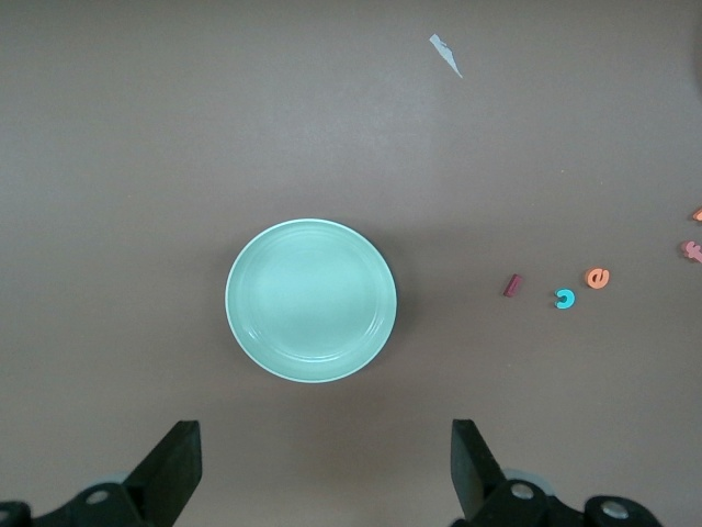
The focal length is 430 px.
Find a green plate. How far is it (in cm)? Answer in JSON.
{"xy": [310, 296], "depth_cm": 51.0}
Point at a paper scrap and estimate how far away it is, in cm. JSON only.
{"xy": [442, 48], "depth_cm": 46.0}
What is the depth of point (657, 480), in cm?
57.4
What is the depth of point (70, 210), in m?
0.490
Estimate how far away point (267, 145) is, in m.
0.478
